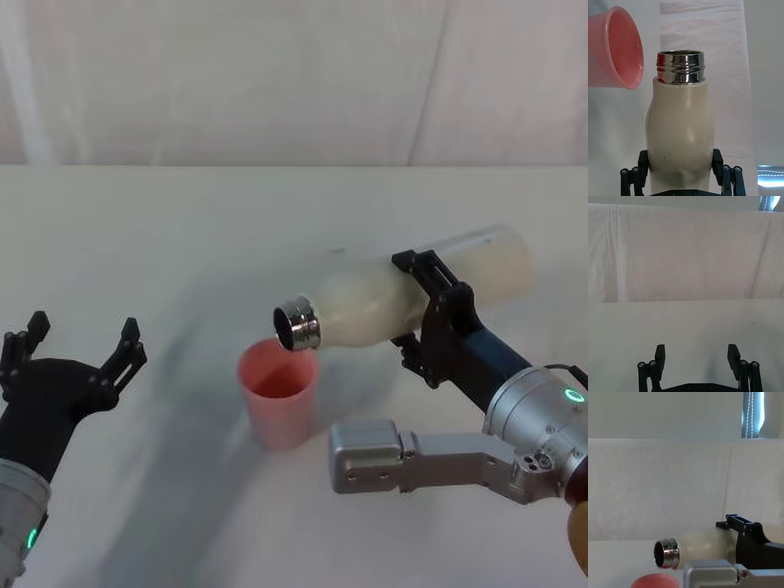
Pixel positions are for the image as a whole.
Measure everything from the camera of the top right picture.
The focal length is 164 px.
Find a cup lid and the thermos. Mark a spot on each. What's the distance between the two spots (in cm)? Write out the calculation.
Cup lid: pixel (602, 52), depth ≈ 11.2 cm
Thermos: pixel (679, 133), depth ≈ 13.0 cm
Offset across the image ≈ 8.0 cm
Depth offset = 13.0 − 11.2 = 1.8 cm
Distance = √(offset across the image² + depth offset²) = √(8.0² + 1.8²) = 8.2 cm
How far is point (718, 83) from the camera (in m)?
0.572
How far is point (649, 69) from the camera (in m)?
0.463
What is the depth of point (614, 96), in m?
0.274
